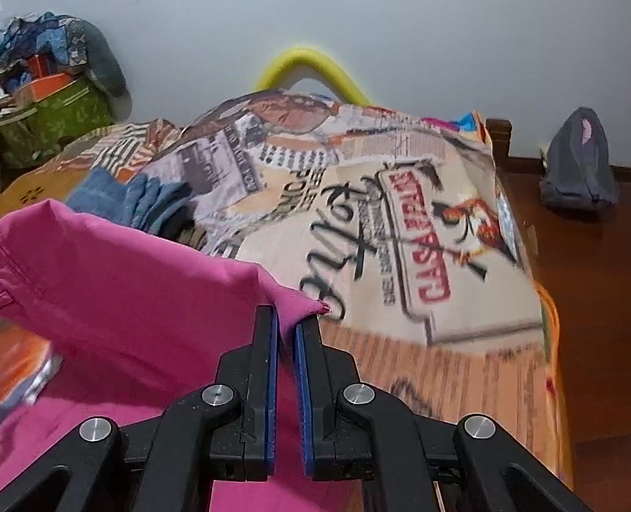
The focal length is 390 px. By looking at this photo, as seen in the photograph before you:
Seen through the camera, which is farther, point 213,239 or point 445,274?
point 213,239

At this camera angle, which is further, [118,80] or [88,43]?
[118,80]

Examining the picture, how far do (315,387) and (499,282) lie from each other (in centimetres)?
39.8

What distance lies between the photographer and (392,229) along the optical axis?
473 mm

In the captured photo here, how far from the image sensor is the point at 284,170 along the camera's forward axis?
67.3 centimetres

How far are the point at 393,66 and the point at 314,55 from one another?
317 millimetres

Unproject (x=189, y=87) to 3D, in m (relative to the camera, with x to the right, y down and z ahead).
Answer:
(-0.555, -0.754, 1.559)

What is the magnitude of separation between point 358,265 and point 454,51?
4.126 feet

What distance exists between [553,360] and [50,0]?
7.469ft

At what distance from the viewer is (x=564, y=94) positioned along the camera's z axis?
128.1 cm

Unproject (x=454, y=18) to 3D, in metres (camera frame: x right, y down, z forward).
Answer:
(0.545, -0.871, 1.196)

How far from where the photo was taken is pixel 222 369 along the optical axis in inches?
3.61

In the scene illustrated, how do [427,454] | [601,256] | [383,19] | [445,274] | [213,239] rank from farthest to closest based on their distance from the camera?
[383,19], [601,256], [213,239], [445,274], [427,454]

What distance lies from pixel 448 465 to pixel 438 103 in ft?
5.254

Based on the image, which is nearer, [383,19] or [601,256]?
[601,256]

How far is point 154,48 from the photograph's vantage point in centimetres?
144.7

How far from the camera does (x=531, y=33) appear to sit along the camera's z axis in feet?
3.789

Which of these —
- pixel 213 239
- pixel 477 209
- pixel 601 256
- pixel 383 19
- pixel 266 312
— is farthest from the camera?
pixel 383 19

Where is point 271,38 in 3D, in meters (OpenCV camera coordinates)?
(-0.161, -0.866, 1.370)

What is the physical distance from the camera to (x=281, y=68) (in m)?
1.428

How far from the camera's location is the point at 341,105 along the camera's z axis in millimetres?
823

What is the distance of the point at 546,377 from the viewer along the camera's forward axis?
13.52 inches

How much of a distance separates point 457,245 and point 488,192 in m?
0.166
